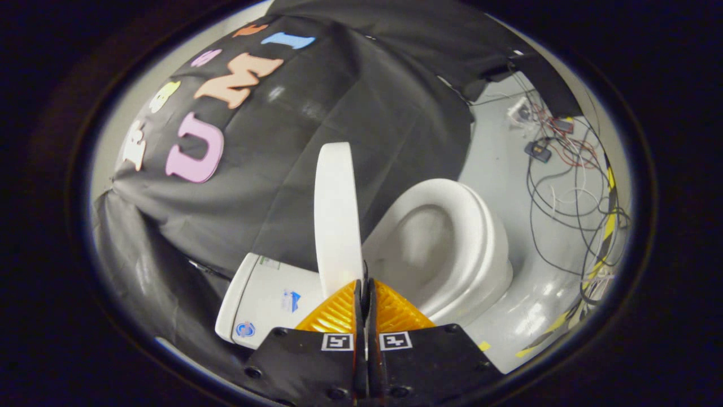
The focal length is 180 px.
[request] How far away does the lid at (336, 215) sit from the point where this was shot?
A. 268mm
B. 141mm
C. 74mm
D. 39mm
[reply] B
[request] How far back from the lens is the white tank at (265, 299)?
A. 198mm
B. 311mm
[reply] B
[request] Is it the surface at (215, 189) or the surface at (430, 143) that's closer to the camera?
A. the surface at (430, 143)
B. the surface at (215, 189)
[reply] B
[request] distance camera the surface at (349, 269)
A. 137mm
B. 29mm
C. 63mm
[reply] A
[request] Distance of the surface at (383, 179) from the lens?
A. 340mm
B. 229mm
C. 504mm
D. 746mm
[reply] D
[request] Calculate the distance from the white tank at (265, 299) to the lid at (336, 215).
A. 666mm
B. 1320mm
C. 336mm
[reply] C
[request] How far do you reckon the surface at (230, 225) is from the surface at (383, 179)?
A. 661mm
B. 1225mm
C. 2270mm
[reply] A
